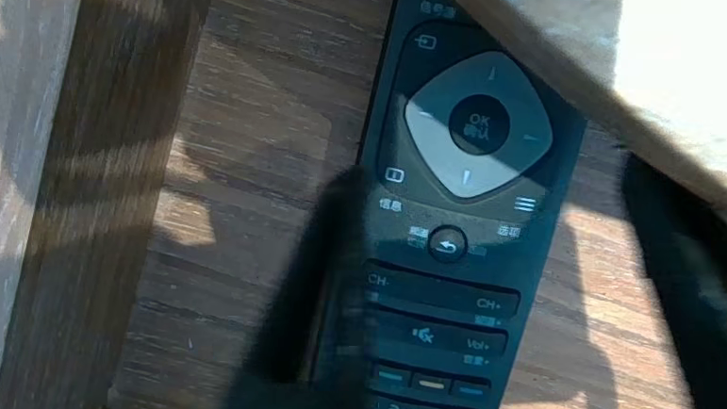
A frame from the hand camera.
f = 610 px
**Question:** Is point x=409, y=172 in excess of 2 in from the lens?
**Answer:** yep

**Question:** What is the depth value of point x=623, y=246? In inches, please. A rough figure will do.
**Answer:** Approximately 6 in.

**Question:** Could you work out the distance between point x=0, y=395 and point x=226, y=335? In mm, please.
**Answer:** They're about 71 mm apart.

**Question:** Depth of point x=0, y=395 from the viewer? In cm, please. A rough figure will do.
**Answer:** Maybe 11 cm.

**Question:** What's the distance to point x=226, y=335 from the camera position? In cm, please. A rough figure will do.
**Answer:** 18 cm.

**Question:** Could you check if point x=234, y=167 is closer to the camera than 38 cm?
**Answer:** yep

